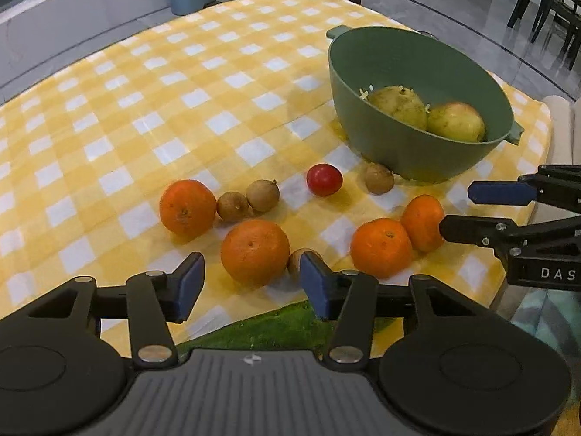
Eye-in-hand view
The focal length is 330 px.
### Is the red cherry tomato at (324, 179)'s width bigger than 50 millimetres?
no

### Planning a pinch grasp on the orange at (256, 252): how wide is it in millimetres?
47

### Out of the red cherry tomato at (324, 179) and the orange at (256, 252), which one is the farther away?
red cherry tomato

